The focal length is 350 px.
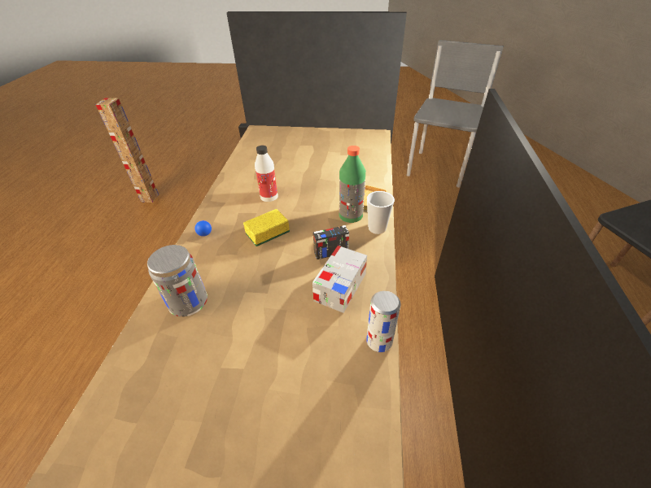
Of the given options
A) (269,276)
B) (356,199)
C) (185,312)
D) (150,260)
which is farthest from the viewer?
(356,199)

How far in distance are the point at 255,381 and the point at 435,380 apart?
1.129 metres

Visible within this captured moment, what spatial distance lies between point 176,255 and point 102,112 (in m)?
1.904

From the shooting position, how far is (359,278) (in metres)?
0.803

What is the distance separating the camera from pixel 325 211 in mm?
1034

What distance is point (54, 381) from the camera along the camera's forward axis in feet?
5.163

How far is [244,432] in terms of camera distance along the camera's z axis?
59.6 cm

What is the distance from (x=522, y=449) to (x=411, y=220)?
1618 millimetres

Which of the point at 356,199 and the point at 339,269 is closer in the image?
the point at 339,269

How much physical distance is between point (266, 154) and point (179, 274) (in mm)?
446

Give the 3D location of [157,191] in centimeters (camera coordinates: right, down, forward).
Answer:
(-123.5, -38.6, 258.7)

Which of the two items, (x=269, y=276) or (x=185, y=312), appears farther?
(x=269, y=276)

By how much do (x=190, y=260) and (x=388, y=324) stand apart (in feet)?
1.345

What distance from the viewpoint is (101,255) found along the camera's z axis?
2153 millimetres

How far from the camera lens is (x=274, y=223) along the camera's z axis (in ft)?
3.066

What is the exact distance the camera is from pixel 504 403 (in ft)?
3.205

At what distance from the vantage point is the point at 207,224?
0.943 meters

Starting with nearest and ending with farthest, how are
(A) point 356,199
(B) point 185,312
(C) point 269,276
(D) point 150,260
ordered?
(D) point 150,260, (B) point 185,312, (C) point 269,276, (A) point 356,199

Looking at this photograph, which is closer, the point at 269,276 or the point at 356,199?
the point at 269,276

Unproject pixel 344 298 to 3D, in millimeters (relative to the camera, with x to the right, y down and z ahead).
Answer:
(40, 115, 738)

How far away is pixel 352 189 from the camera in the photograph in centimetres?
91.5

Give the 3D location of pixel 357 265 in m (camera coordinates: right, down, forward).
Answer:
(0.071, 0.048, 0.782)

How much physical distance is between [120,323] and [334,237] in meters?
1.478
